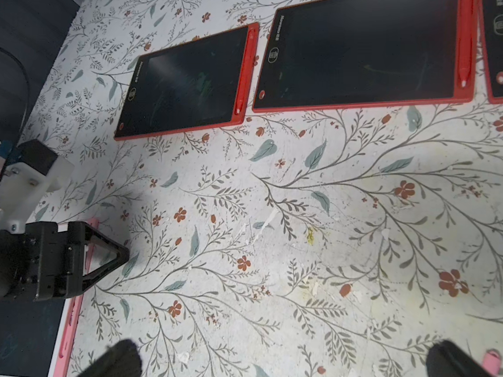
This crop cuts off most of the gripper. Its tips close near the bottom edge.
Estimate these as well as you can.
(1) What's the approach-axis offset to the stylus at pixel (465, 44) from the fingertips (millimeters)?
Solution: Approximately 230 millimetres
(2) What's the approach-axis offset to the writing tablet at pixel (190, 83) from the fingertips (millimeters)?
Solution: Approximately 356 millimetres
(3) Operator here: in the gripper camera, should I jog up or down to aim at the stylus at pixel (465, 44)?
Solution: Up
